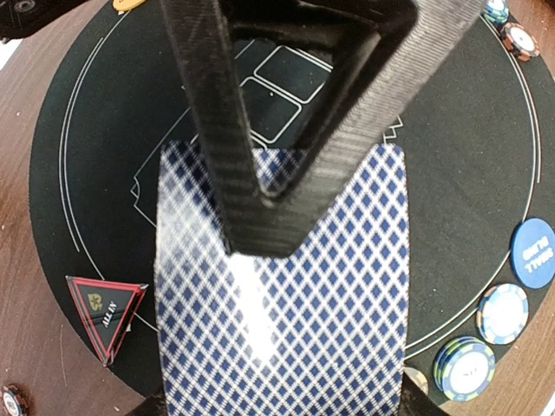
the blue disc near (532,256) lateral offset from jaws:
right 6.6 inches
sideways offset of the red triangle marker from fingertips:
left 4.7 inches
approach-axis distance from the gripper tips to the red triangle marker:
2.4 inches
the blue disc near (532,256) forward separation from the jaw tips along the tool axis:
2.5 inches
